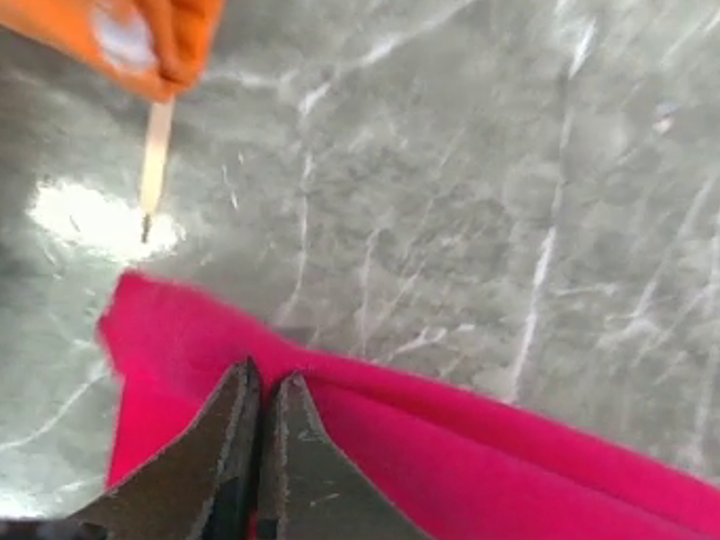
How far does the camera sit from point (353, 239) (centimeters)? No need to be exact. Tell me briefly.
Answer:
From the lens, point (353, 239) is about 41 centimeters away.
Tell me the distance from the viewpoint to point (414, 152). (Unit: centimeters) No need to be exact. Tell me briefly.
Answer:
Along the camera's viewing axis, point (414, 152) is 42 centimeters out.
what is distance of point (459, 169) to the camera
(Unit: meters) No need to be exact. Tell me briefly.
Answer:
The camera sees point (459, 169) at a depth of 0.42 meters.
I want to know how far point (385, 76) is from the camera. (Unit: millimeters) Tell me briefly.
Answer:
Point (385, 76) appears at a camera distance of 412 millimeters.
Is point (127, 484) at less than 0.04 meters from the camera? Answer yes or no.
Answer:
no
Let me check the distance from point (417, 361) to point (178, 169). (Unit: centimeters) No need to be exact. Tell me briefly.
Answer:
The Euclidean distance from point (417, 361) to point (178, 169) measures 15 centimeters.
